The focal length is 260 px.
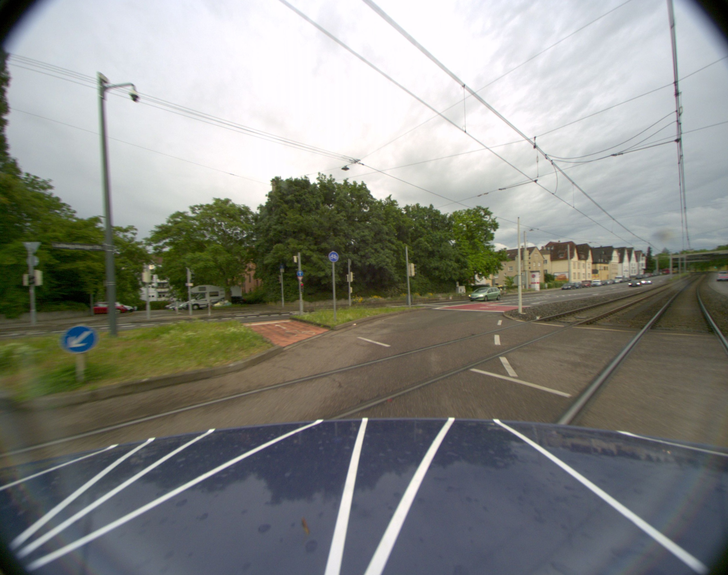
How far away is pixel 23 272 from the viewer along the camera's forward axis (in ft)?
48.4

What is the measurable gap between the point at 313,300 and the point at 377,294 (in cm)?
611

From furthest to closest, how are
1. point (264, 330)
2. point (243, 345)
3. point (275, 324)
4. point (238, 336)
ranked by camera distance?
point (275, 324) > point (264, 330) > point (238, 336) > point (243, 345)

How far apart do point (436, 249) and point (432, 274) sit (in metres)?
3.64

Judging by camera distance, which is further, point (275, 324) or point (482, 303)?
point (482, 303)

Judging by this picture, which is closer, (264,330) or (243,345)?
(243,345)

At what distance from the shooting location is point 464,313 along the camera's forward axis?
1383 cm

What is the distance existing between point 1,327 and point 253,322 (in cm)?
1323

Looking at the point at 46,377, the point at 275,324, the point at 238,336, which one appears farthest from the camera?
the point at 275,324

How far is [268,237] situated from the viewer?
23914mm

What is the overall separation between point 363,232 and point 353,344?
19.3 m

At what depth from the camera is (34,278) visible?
46.4 ft

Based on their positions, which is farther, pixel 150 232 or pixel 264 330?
pixel 150 232

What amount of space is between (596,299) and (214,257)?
37384 mm

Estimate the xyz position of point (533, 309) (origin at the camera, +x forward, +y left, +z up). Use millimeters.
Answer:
(14702, -9652, -1099)

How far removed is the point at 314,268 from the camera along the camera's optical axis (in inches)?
847

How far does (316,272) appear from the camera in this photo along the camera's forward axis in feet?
71.1

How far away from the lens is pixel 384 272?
2998 cm

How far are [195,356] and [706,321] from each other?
59.7 ft

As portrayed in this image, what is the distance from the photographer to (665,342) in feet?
21.9

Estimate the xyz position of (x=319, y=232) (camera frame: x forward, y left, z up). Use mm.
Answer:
(21884, 3932, 4962)

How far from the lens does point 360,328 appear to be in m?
10.5

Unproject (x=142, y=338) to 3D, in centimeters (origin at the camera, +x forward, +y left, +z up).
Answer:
(747, 651, -141)
